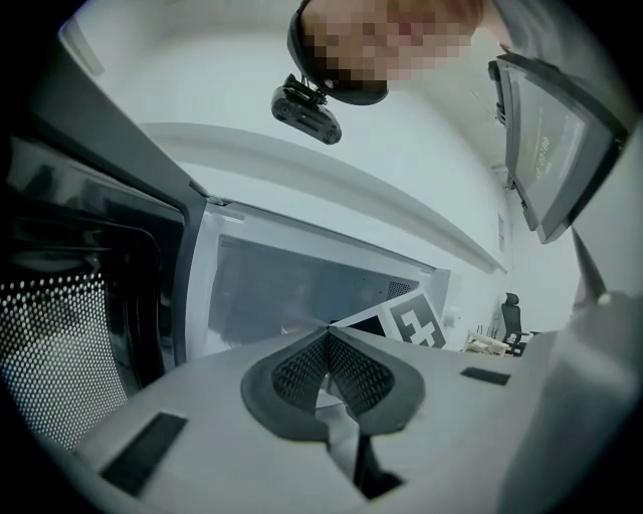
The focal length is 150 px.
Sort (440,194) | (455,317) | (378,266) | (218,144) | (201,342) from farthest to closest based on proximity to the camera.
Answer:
(440,194) → (218,144) → (455,317) → (378,266) → (201,342)

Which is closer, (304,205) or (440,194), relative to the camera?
(304,205)

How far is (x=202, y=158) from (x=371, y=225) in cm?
98.2

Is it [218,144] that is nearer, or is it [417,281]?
[417,281]

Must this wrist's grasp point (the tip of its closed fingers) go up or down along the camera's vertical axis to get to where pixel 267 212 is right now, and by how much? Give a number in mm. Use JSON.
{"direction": "up", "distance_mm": 92}

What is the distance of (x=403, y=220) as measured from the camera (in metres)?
0.910

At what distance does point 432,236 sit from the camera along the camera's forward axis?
1000mm

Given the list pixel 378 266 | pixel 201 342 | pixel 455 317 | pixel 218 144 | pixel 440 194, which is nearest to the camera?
pixel 201 342

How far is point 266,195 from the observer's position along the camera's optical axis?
0.671 m

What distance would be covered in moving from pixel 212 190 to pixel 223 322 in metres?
0.665

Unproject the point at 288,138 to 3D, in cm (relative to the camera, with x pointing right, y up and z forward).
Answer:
(-15.3, 52.6, 55.9)

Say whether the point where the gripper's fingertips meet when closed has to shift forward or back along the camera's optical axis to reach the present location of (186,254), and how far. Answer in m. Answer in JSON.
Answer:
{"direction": "back", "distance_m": 0.027}

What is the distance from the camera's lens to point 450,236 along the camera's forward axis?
41.84 inches

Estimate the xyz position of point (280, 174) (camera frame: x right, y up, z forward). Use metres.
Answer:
(-0.214, 0.415, 0.687)

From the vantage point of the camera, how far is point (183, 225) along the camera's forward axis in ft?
0.237

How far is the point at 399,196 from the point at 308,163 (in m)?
0.533

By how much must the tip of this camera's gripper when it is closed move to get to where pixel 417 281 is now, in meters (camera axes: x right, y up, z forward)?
(0.140, 0.015, 0.105)

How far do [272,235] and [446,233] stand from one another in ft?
4.615

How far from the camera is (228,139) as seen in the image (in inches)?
21.62

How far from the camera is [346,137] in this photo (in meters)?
0.641

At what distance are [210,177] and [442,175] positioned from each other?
1466 millimetres

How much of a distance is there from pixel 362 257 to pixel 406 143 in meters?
1.061

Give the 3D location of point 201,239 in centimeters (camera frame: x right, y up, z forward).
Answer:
(-10.0, 1.5, 10.5)

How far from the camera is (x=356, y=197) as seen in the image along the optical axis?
2.652 feet

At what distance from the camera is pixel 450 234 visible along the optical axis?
3.429 ft

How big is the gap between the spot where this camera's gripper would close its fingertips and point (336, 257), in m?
0.069
